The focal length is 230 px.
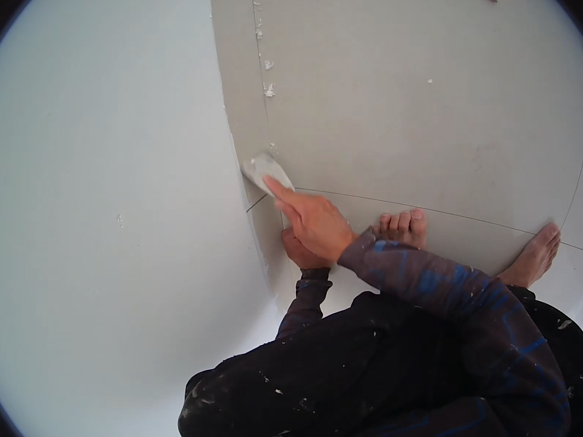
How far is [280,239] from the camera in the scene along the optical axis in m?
0.487

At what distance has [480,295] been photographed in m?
0.199

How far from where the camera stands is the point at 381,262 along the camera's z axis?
281 millimetres

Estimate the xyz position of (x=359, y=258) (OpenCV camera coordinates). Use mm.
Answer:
(92, 54, 290)

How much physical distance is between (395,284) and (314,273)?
0.222 m

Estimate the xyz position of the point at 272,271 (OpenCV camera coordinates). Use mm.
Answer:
(-41, 117, 488)

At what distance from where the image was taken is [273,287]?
0.503 meters

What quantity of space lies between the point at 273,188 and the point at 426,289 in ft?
0.877

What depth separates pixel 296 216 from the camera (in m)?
0.334

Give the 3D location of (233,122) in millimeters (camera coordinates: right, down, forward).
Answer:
(-112, -184, 394)

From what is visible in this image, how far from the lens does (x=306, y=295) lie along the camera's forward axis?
1.459ft

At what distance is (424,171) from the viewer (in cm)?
28.8

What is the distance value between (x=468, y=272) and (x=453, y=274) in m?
0.025

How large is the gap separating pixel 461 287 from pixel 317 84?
14.08 inches

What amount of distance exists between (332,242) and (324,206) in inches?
2.17

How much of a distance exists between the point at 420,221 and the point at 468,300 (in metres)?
0.151

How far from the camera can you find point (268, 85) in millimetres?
329

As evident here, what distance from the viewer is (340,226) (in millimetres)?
319
